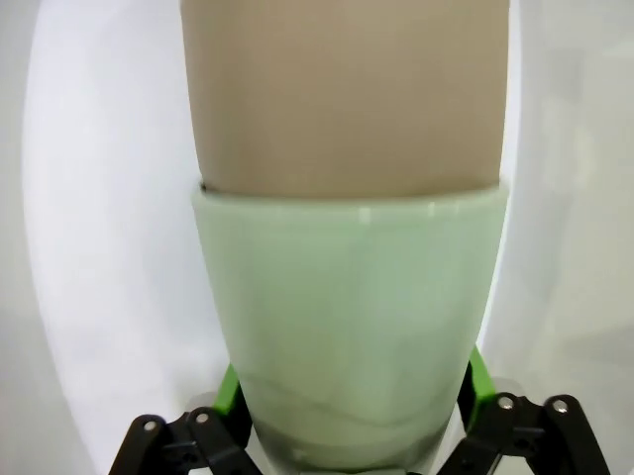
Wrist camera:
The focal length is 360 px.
The depth of the point at (178, 459) is 8.6 cm.
Between the point at (574, 347) and the point at (214, 417), the one that comes first in depth is the point at (214, 417).
When the point at (237, 397) and the point at (494, 417) are compared by camera distance, the farther is the point at (237, 397).
The camera is separated from the point at (45, 460) by 18.5 cm.
